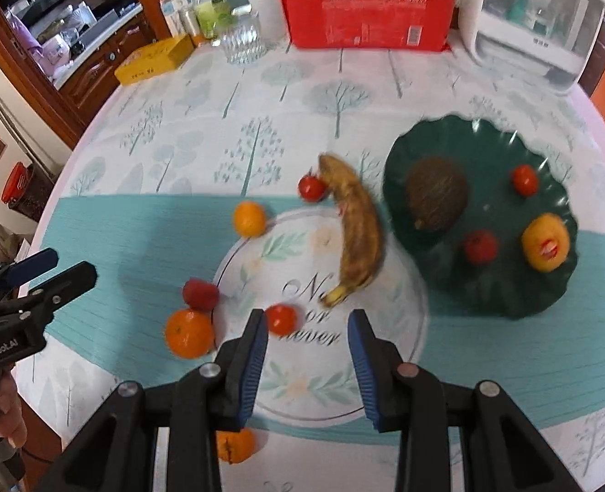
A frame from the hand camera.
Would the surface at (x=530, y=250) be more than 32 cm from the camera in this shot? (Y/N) N
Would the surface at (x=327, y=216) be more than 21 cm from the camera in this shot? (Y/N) Y
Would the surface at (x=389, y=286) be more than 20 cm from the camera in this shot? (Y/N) Y
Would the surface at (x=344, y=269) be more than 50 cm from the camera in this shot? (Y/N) N
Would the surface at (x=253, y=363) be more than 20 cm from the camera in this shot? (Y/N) N
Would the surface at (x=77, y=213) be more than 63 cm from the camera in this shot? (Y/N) N
